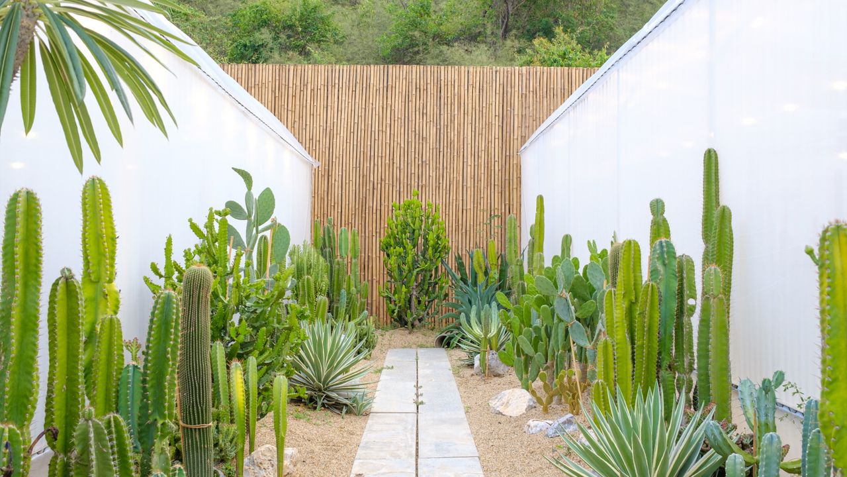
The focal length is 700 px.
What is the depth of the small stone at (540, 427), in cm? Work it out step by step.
Edge pixels: (524, 425), (549, 427)
Physical size ≈ 13.3 cm
Size in the image = √((549 - 524)² + (427 - 425)²) = 25 px
Depth = focal length × physical size / size in the image = 700 × 13.3 / 25 = 372.4 cm
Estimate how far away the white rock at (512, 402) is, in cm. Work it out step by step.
Edge pixels: (492, 411), (531, 395)
Physical size ≈ 25.6 cm
Size in the image = √((531 - 492)² + (411 - 395)²) = 42 px
Depth = focal length × physical size / size in the image = 700 × 25.6 / 42 = 426.7 cm
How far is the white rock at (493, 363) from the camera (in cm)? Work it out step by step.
Edge pixels: (473, 368), (509, 368)
Physical size ≈ 27.7 cm
Size in the image = 509 - 473 = 36 px
Depth = focal length × physical size / size in the image = 700 × 27.7 / 36 = 538.6 cm
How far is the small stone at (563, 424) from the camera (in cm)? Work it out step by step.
Edge pixels: (545, 433), (577, 424)
Physical size ≈ 17.0 cm
Size in the image = √((577 - 545)² + (433 - 424)²) = 33 px
Depth = focal length × physical size / size in the image = 700 × 17.0 / 33 = 360.6 cm
